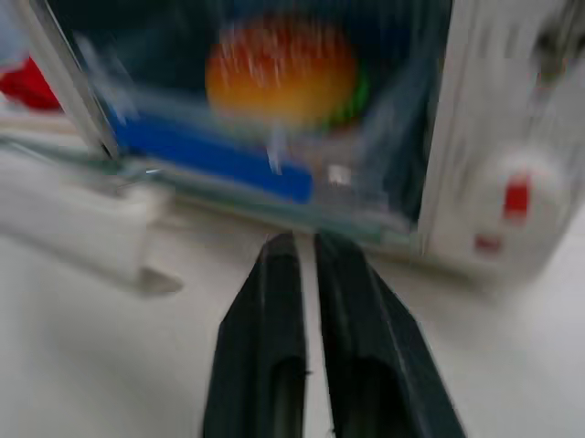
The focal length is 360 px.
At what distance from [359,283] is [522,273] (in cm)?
13.6

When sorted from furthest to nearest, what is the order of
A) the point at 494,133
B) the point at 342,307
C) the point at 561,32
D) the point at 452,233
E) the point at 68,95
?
1. the point at 68,95
2. the point at 452,233
3. the point at 494,133
4. the point at 561,32
5. the point at 342,307

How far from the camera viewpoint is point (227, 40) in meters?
0.215

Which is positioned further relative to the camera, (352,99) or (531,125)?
(352,99)

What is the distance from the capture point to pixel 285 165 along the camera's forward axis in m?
0.190

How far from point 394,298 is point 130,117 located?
237 millimetres

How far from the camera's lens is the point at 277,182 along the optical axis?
0.650 feet

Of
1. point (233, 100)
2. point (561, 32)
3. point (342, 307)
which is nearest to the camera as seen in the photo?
point (342, 307)

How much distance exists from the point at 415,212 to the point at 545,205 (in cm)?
6.4

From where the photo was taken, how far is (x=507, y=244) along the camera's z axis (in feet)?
0.495

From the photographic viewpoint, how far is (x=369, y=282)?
71 mm

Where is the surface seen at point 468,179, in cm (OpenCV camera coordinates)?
(7.4, -1.5, 14.7)

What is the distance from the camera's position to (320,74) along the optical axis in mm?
198

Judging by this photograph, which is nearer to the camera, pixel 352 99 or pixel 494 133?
pixel 494 133

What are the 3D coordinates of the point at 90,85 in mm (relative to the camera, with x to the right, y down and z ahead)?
(-136, -91, 247)

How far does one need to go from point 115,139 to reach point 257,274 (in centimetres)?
23.8

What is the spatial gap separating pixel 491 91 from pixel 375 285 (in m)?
0.095

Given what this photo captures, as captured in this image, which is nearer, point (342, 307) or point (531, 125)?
point (342, 307)

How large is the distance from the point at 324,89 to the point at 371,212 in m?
0.072

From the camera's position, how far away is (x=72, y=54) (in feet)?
0.765

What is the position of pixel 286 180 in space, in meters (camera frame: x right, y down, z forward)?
(0.000, -0.020, 0.194)

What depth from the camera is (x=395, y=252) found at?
20.6 cm

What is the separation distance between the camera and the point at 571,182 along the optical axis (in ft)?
0.429
